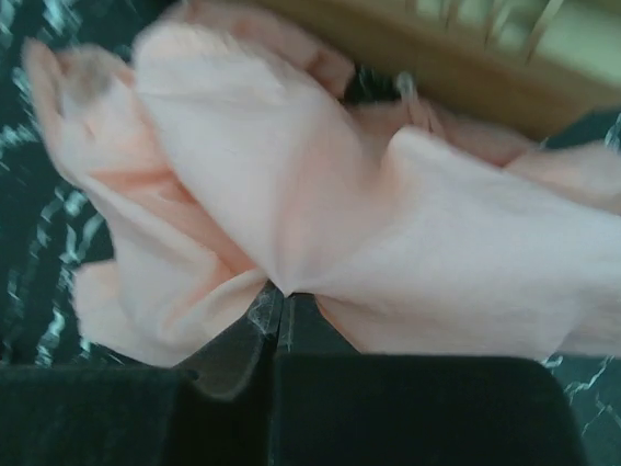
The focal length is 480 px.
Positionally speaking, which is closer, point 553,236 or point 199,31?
point 553,236

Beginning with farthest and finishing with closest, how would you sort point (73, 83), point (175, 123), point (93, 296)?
point (73, 83)
point (93, 296)
point (175, 123)

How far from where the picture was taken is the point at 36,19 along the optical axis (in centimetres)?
45.4

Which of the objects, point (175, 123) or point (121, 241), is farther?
point (121, 241)

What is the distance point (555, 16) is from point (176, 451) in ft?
0.702

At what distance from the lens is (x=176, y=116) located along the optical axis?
240 mm

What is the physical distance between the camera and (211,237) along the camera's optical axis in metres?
0.252

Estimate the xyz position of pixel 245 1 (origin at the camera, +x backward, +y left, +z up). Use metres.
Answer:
(-0.364, 0.050, 0.178)

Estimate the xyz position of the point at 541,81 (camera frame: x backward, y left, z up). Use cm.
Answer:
(-21.8, -10.7, 7.0)

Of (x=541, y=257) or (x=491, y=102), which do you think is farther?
(x=491, y=102)

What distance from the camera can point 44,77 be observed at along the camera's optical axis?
40.7 cm

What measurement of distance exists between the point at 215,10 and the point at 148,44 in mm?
115

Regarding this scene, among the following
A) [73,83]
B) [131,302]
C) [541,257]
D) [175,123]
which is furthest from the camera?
[73,83]

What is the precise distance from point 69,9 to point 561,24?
440 millimetres

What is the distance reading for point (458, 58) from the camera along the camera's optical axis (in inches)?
10.98

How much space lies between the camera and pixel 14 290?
0.430 meters

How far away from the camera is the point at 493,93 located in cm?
30.1

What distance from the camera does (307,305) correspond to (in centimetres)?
11.5

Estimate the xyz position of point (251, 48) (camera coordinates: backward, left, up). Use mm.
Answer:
(-286, 36, 111)

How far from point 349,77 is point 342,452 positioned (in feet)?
1.216

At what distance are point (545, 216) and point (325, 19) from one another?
21.2 centimetres

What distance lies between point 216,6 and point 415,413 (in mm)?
405

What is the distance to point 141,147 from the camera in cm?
28.7
